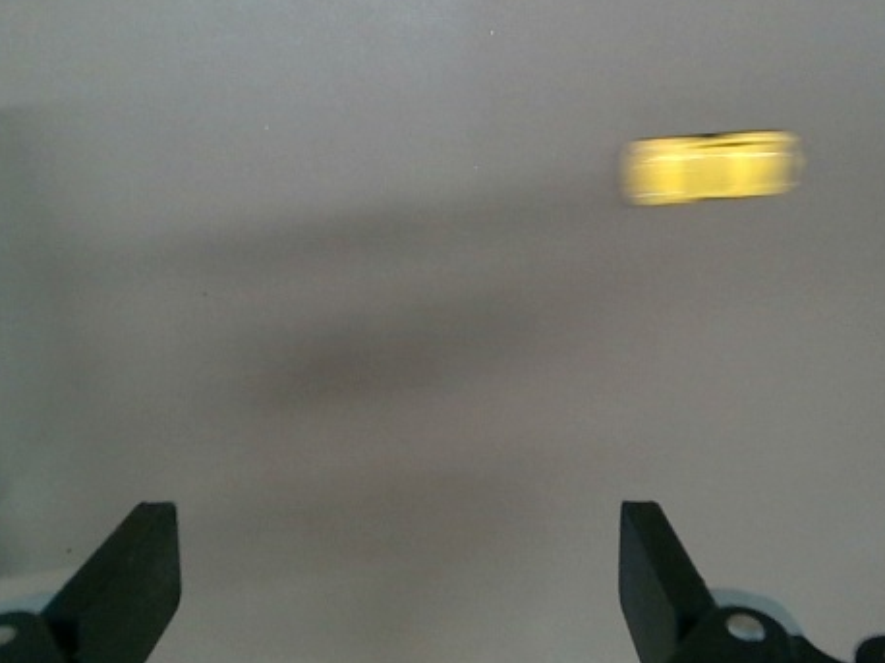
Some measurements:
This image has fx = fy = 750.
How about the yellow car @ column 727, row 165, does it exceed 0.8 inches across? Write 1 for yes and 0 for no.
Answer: 1
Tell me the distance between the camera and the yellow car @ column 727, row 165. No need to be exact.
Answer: 21 inches.
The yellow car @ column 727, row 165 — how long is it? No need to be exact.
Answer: 5 inches.
